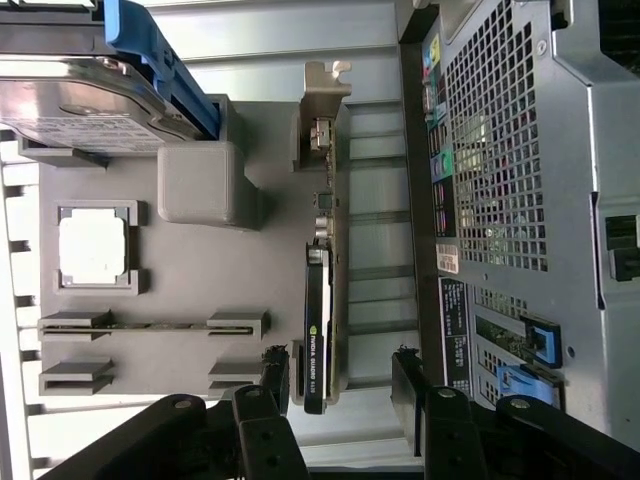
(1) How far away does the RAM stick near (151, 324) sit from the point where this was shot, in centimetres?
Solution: It's about 27.0cm away.
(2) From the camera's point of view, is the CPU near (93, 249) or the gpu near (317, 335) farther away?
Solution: I'd go with the CPU.
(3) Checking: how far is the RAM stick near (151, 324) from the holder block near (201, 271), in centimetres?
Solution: approx 4.9cm
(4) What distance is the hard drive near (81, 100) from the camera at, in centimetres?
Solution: That's 15.5cm.
